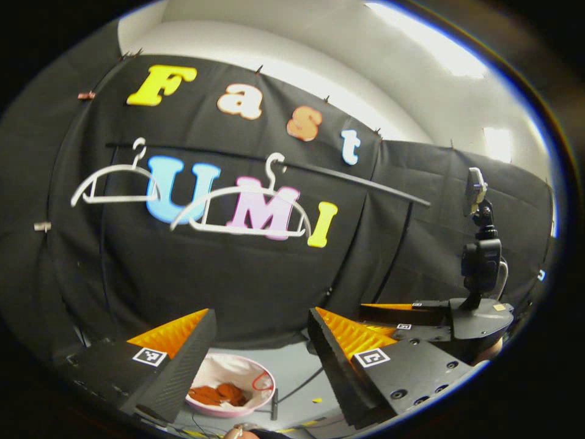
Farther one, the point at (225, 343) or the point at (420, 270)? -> The point at (225, 343) is deeper.
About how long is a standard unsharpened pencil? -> A standard unsharpened pencil is about 19 centimetres long.
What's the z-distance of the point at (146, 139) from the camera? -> Around 60.6 cm.
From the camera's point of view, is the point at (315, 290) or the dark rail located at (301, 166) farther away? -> My answer is the point at (315, 290).
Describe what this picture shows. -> A fisheye view past a gripper's black and orange jaws shows two hangers on a rail in front of a black curtain with colourful letters on it.
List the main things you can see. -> Hangers, a rail, colourful letters, a black curtain, gripper jaws, a tub
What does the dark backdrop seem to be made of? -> It seems to be made of fabric.
